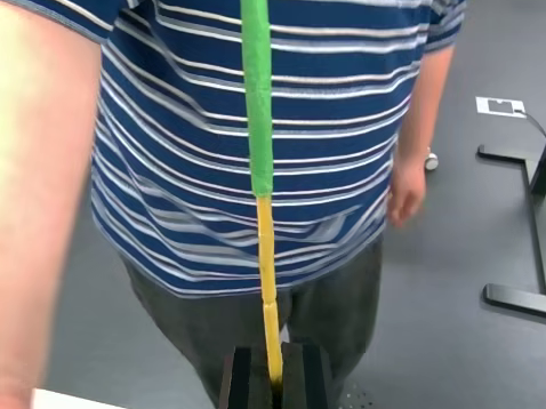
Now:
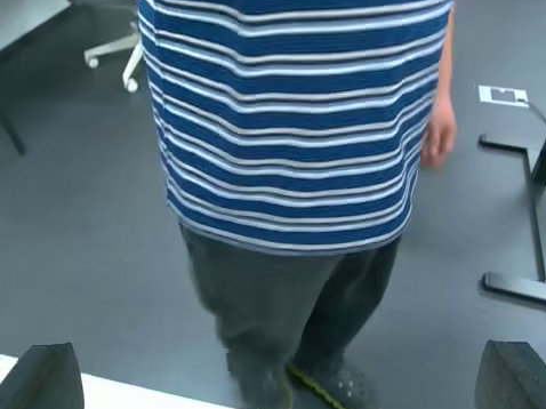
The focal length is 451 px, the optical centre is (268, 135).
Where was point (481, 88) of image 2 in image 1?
[478, 99]
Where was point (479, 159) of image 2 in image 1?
[477, 171]
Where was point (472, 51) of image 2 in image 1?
[469, 63]
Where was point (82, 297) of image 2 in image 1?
[82, 315]
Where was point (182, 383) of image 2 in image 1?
[183, 402]
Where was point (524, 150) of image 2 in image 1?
[523, 161]
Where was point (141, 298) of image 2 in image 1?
[141, 316]
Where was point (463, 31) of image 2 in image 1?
[459, 43]
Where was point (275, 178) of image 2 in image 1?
moved
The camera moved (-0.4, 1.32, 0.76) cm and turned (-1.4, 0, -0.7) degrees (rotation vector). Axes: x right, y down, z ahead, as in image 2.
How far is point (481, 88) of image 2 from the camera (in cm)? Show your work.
Match in image 1: (478, 99)
Lens distortion: small
Corrected for the turn = (478, 99) rotated by (1.4, 0, 0.7) degrees = (479, 90)
Parallax in x = 479 − 481 = -2 px, too small to triangulate
Depth by eye ≈ 214.9 cm
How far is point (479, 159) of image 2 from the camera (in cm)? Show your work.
Match in image 1: (477, 171)
Lens distortion: small
Corrected for the turn = (477, 171) rotated by (1.4, 0, 0.7) degrees = (476, 162)
Parallax in x = 476 − 479 = -3 px, too small to triangulate
Depth by eye ≈ 176.2 cm
